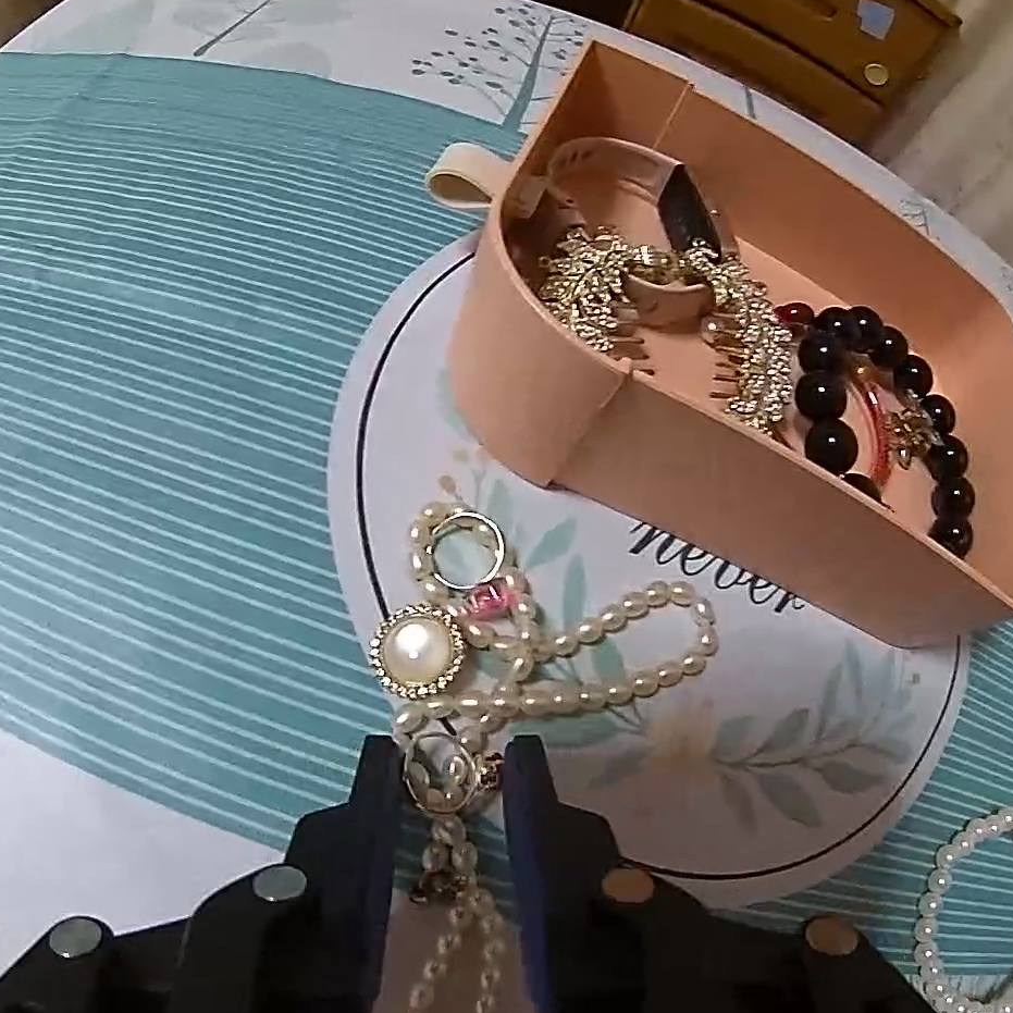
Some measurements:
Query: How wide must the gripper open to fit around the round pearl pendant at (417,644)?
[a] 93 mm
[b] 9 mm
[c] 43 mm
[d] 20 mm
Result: d
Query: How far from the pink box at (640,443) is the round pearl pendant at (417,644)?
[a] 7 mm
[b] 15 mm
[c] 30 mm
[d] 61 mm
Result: d
